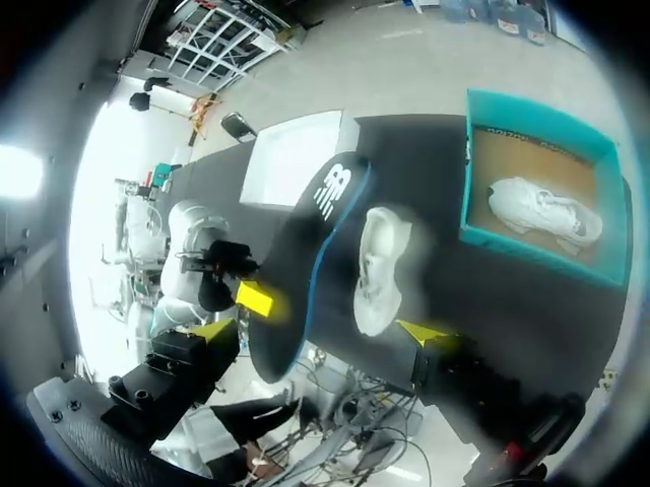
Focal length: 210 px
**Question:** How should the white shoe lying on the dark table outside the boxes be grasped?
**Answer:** Gently, by its sides.

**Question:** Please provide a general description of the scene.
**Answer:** Robotic gripper parts with yellow tips reach over a dark tabletop that holds white footwear, open containers and a dark, sole-shaped item with a blue edge. The surrounding room has a pale floor, shelving in the background and a tangle of cables below the table.

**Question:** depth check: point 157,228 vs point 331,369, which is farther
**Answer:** Point 157,228

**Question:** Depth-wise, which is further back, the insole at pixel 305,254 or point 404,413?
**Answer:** Point 404,413

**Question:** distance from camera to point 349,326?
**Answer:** 53.9 cm

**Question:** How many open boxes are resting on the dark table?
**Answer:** There are two open boxes on the dark table.

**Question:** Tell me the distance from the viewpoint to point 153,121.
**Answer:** 283.0 cm

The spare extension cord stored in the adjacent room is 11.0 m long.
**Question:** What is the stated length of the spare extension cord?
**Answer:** The spare extension cord is 11.0 m long.

